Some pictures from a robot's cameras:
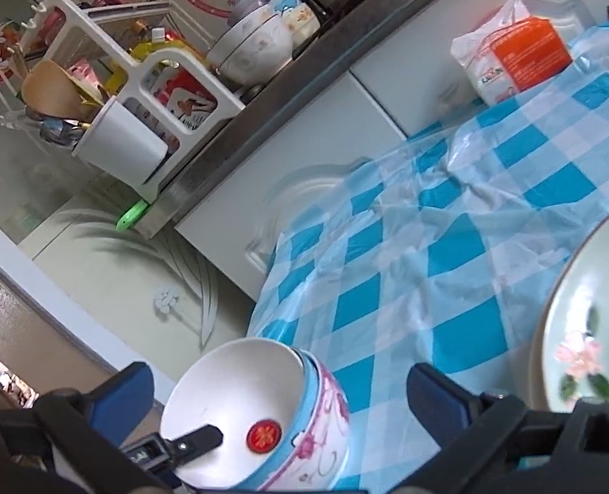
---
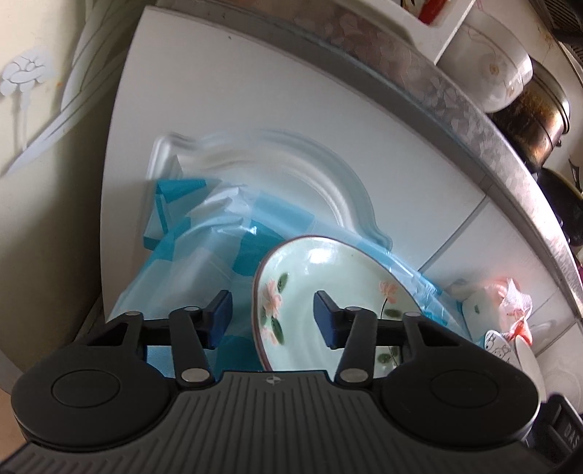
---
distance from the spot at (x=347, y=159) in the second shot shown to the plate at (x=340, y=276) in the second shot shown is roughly 11.1cm
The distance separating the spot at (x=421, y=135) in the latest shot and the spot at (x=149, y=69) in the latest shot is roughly 25.2cm.
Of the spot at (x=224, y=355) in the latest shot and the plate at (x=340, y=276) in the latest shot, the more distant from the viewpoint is the plate at (x=340, y=276) in the latest shot.
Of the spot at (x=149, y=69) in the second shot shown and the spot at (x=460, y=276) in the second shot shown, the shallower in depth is the spot at (x=149, y=69) in the second shot shown.
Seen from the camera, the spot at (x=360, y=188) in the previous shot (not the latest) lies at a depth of 58.1cm.
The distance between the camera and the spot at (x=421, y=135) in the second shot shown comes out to 21.9cm.
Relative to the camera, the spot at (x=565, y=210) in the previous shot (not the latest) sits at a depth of 26.9cm.
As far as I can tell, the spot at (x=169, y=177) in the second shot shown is 23.8cm from the camera.
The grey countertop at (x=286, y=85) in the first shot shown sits 54.2cm from the camera.
